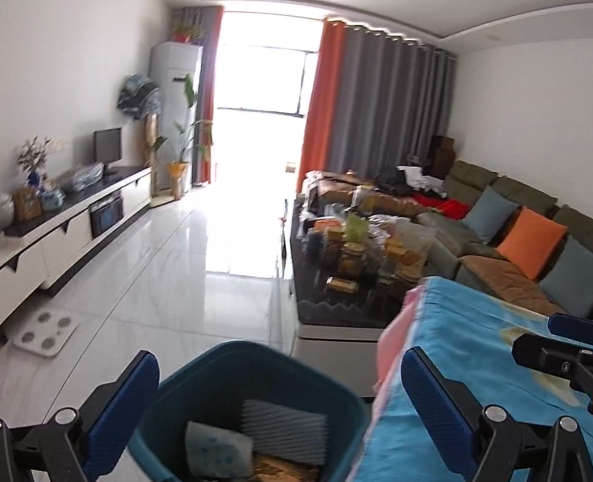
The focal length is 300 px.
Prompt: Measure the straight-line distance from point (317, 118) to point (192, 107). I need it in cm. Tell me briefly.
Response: Straight-line distance, point (317, 118) to point (192, 107): 147.9 centimetres.

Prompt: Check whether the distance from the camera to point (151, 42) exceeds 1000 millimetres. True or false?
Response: True

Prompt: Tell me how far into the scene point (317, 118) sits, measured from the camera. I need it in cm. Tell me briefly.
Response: In this image, the depth of point (317, 118) is roughly 347.2 centimetres.

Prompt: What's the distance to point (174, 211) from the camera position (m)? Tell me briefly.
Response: Point (174, 211) sits 2.796 metres from the camera.

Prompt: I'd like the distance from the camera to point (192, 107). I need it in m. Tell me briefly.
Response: In this image, the depth of point (192, 107) is roughly 3.010 metres.

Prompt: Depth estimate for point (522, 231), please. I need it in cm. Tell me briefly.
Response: The estimated depth of point (522, 231) from the camera is 166.8 centimetres.

